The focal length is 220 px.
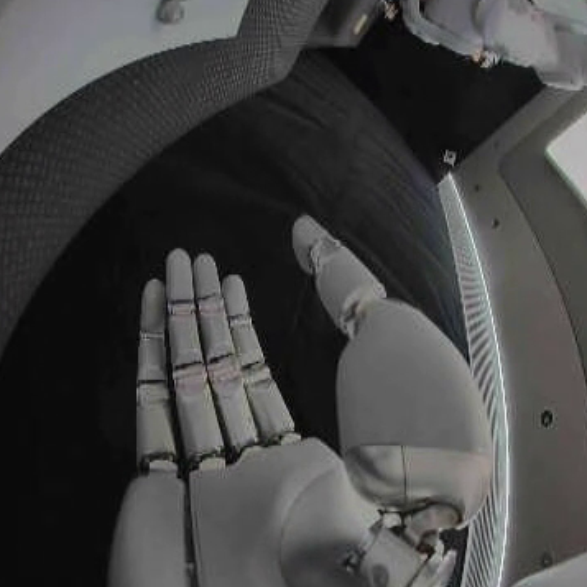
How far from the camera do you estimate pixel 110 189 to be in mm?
215

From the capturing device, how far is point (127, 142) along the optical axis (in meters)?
0.200

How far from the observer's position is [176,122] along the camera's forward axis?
277 millimetres

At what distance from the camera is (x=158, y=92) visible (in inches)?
7.91

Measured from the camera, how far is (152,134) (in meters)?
0.238

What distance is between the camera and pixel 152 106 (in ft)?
0.671

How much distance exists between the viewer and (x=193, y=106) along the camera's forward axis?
11.43 inches
